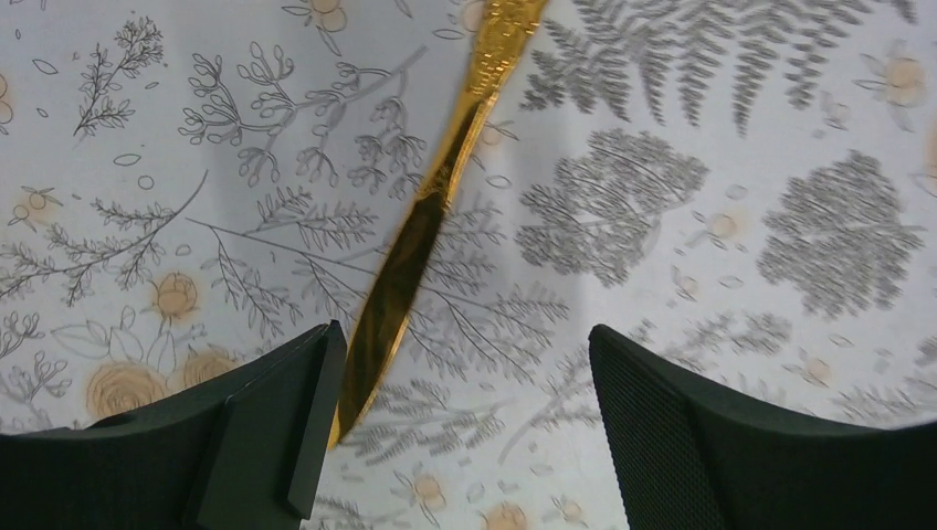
Which way to the knife at pixel 425,221 from the tool tip, left or right?
=> left
Would the gripper still be short of the knife at pixel 425,221 after advancing 9.7cm in the direction it points? (yes/no)
=> No
